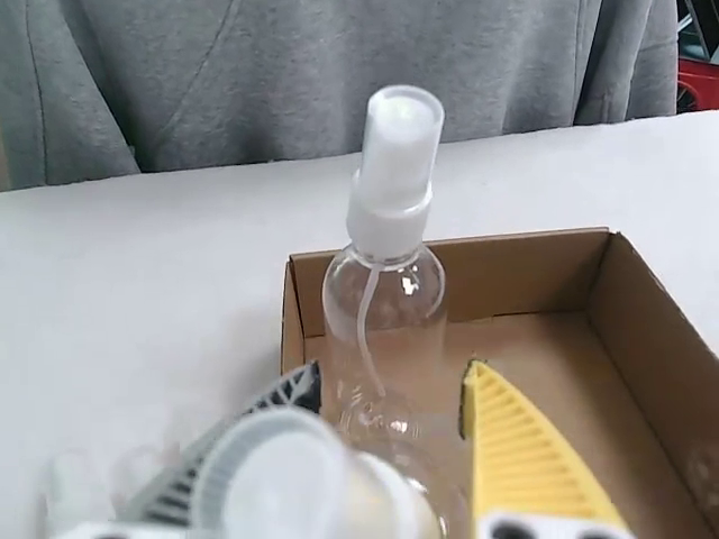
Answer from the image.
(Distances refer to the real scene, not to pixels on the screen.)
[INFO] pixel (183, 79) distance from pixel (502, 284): 29 cm
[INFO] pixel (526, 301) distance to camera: 27 cm
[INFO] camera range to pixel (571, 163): 39 cm
